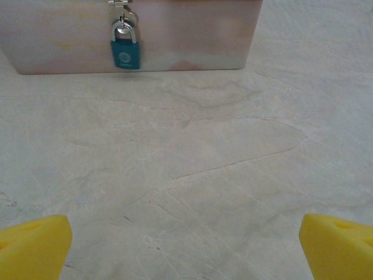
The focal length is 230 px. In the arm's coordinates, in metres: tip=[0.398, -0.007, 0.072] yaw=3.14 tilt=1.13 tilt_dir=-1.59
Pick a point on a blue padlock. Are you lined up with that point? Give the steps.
Blue padlock: pixel (126, 52)
Going straight down, the gripper lands at: (180, 257)
Offset right in the picture ≈ -0.049 m
Offset up in the picture ≈ 0.157 m
Picture right, in the arm's axes = (cos(yaw), sin(yaw)) = (cos(3.14), sin(3.14)) = (-1.000, 0.002)
Picture up, in the arm's axes = (-sin(yaw), cos(yaw)) = (-0.002, -1.000)
Move = offset right × picture right + offset up × picture up = -0.049 × (-1.000, 0.002) + 0.157 × (-0.002, -1.000) = (0.049, -0.157) m
New position = tip + move = (0.398, -0.007) + (0.049, -0.157) = (0.447, -0.164) m
Distance to move = √(0.049² + (-0.157)²) = 0.164 m
Lined up (within 0.02 m)? 0.164 ≥ 0.02, so no
